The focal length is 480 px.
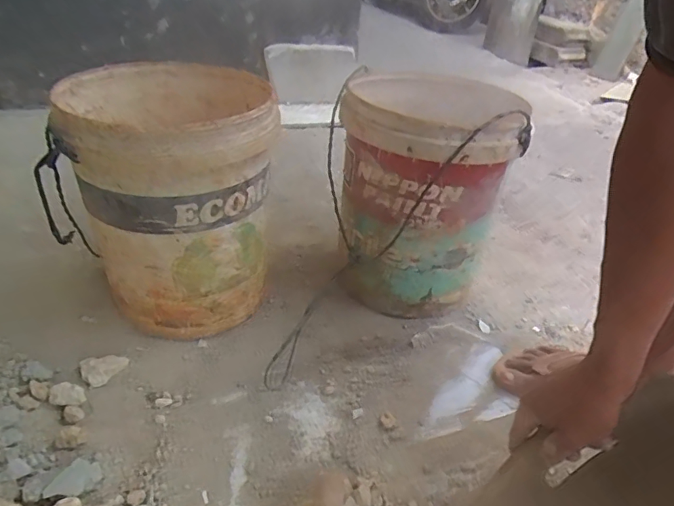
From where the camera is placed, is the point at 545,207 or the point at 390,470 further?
the point at 545,207

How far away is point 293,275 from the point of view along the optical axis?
0.949 m

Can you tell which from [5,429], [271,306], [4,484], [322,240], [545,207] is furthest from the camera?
[545,207]

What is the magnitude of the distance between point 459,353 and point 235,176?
439 mm

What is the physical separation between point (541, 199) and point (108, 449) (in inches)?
47.35

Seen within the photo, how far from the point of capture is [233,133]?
2.025ft

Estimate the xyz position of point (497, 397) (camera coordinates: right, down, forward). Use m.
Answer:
(0.230, 0.208, 0.692)

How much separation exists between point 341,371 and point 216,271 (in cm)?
24.3

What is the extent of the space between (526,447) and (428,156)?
1.292ft

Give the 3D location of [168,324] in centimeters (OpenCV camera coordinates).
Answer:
(-26.8, 11.4, 76.7)

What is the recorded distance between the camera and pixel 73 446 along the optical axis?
0.604 m

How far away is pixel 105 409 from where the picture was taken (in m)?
0.671

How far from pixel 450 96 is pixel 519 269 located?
0.405m

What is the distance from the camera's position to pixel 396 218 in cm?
76.2

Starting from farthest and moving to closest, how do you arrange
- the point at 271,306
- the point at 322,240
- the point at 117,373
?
1. the point at 322,240
2. the point at 271,306
3. the point at 117,373

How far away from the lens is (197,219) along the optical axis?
66.2 centimetres

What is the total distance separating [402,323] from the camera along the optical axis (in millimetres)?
861

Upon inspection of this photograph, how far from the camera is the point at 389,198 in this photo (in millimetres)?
760

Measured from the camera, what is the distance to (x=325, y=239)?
3.572 ft

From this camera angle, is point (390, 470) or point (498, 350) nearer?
point (390, 470)

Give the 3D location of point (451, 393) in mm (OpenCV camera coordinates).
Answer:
(166, 204, 699)

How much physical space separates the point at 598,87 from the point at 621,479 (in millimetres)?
2477

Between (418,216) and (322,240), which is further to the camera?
(322,240)
